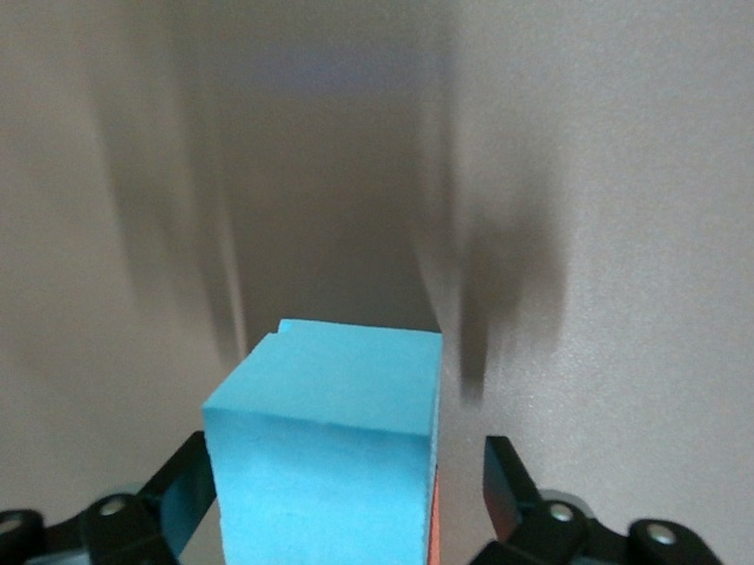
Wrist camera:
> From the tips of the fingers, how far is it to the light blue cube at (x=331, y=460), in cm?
I'd put it at 5.2 centimeters.
